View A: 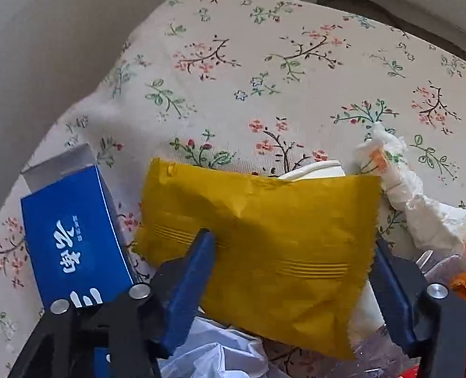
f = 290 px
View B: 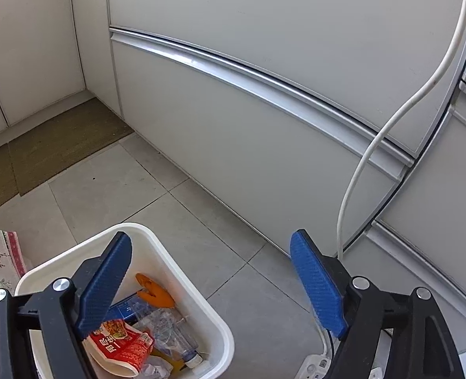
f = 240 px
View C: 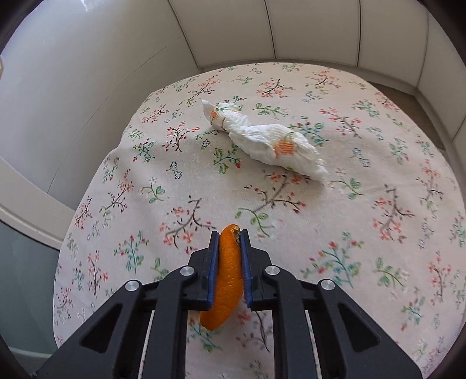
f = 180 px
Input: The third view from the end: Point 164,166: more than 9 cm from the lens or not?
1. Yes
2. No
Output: 1
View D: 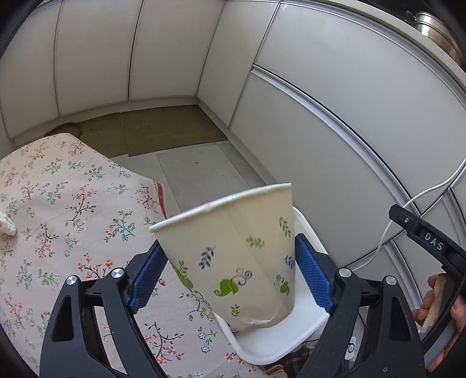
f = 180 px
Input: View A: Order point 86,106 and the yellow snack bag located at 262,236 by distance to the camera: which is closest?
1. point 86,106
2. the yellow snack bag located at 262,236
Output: 2
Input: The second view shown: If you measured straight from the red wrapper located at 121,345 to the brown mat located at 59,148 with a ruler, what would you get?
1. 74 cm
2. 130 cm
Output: 1
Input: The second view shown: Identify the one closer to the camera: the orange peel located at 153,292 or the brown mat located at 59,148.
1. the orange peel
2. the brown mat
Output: 1
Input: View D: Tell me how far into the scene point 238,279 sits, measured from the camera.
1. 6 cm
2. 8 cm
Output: 2
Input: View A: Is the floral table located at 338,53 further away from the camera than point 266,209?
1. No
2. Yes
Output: 2
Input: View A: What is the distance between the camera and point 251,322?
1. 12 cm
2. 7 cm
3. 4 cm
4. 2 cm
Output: 1
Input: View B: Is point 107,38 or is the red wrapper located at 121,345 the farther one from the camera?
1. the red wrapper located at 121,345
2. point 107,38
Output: 2
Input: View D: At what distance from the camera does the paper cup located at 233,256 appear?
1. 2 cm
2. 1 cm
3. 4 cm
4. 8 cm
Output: 4
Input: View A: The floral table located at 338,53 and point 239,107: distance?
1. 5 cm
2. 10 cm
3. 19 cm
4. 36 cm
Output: 2
